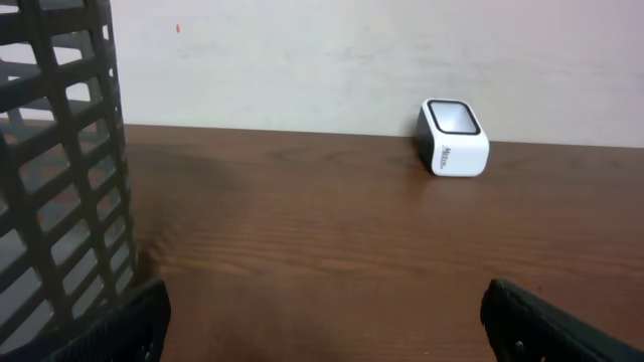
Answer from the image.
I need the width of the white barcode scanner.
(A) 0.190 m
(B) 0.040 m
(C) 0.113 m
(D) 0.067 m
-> (C)
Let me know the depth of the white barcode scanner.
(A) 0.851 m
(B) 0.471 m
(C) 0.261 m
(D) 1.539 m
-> (B)
